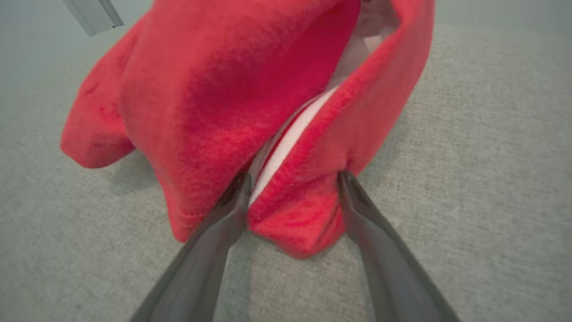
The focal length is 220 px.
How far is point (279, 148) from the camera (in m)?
0.086
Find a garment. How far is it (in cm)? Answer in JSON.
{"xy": [219, 64], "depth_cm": 6.6}
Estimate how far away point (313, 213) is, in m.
0.088
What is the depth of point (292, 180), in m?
0.079
